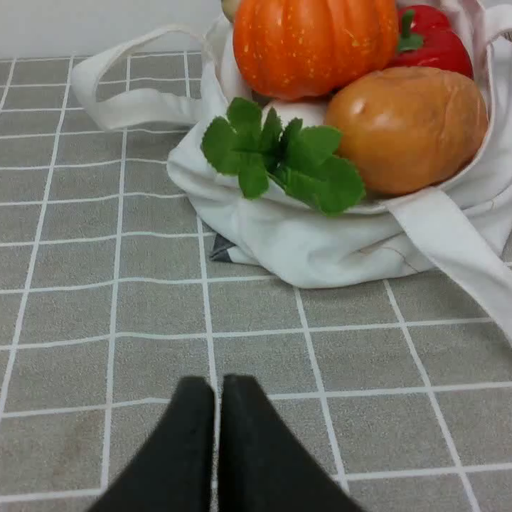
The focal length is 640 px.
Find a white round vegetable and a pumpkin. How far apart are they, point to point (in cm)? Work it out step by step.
White round vegetable: pixel (310, 111), depth ~ 32.7 cm
Pumpkin: pixel (310, 43), depth ~ 30.4 cm
Gap across the image ~ 2.7 cm
Depth gap = 32.7 - 30.4 = 2.3 cm
Distance = sqrt(gap across the image**2 + depth gap**2) = sqrt(2.7**2 + 2.3**2) = 3.5 cm
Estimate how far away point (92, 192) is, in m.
0.403
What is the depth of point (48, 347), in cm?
30.9
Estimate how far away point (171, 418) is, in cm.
9.7
